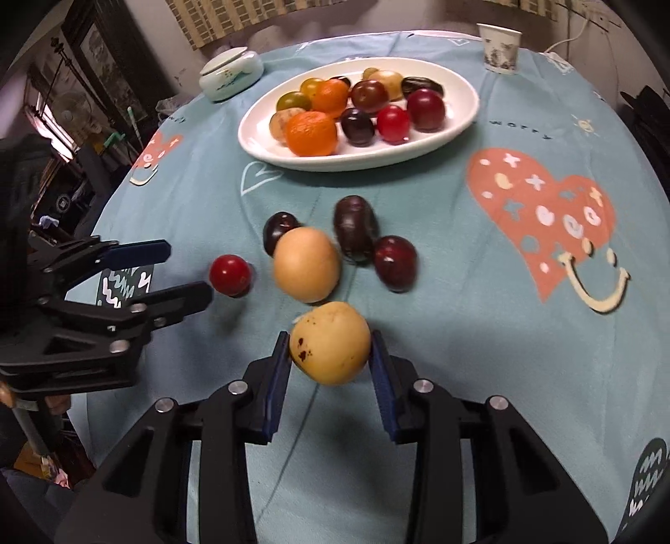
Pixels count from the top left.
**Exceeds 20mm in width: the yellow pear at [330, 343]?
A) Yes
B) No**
A

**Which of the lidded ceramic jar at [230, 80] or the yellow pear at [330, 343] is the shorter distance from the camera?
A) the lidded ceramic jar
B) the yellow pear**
B

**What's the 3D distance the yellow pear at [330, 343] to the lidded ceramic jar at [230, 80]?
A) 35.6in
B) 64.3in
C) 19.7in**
C

